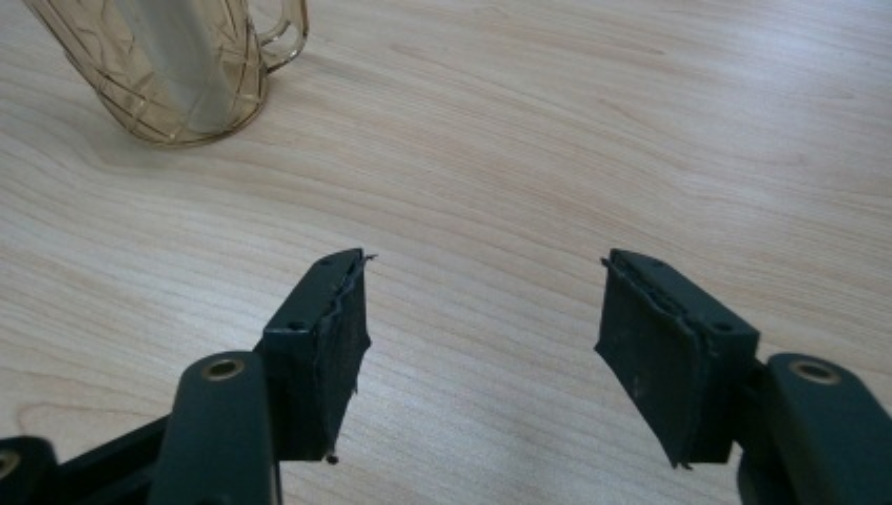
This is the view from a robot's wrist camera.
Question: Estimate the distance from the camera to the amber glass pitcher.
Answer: 17.9 cm

